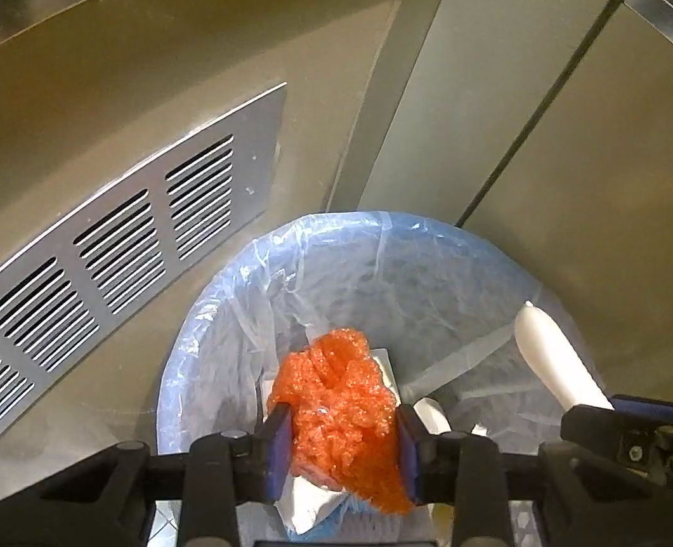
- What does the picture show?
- The picture shows a gripper with a crumpled orange item between its jaws above a plastic-lined bin beside metal panels.
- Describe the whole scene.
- A black gripper is over a round bin lined with a translucent plastic bag, with a bright orange, spongy-looking item between its jaws. Some white and blue items lie in the bin below, and a white tapered object is at the right. Metal panels surround the bin, and one has a slotted vent grille.
- i need the depth for the trash bin seen at (231, 303)
- Approximately 0.233 m.
- Can you tell how far the metal vent grille seen at (61, 303) is from the camera?
- Approximately 0.144 m.
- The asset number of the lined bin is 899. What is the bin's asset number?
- The bin's asset number is 899.
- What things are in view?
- An orange crumpled, spongy item, a black gripper, a lined bin with some discarded items, a white tapered object, a metal vent grille and metal panels are in view.
- Pixel (164, 207) and pixel (441, 19): which one is nearer to the camera?
- Pixel (164, 207).
